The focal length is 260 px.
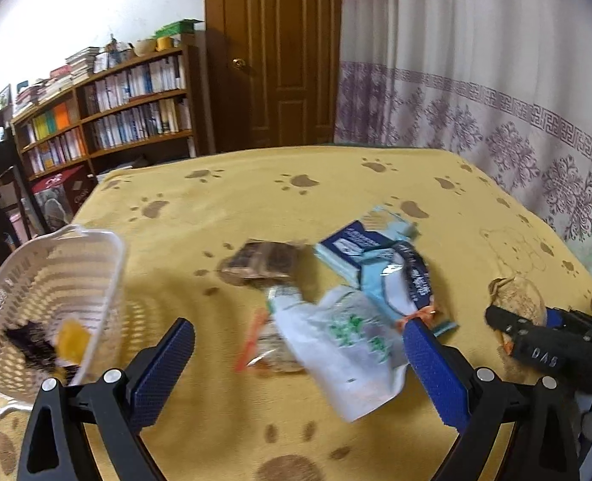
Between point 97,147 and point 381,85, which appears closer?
point 381,85

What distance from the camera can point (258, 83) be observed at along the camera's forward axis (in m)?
1.401

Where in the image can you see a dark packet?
[28, 339]

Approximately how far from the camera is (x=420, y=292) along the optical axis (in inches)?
7.32

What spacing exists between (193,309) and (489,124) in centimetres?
75.9

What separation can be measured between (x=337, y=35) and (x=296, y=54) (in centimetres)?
29.2

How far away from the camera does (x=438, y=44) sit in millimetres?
593

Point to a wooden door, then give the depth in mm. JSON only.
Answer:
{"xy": [283, 54], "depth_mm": 1297}

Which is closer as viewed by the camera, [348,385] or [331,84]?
[348,385]

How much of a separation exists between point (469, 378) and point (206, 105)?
1738 millimetres

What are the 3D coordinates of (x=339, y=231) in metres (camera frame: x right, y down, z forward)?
(0.046, -0.010, 0.273)

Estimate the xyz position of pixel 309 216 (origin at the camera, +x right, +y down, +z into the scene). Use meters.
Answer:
(0.016, -0.029, 0.319)

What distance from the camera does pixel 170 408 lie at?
14.2 cm

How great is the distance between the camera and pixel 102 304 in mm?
196

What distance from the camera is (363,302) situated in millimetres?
170

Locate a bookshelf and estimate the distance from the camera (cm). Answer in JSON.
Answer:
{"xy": [130, 97], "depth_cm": 117.0}

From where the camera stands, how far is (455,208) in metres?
0.346

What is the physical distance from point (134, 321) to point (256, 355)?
122 mm

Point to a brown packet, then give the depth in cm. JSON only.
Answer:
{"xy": [261, 260], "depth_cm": 22.5}

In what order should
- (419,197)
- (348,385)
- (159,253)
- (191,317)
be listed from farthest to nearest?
(419,197), (159,253), (191,317), (348,385)

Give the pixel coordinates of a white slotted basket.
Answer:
(11,292)

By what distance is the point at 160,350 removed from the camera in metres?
0.080
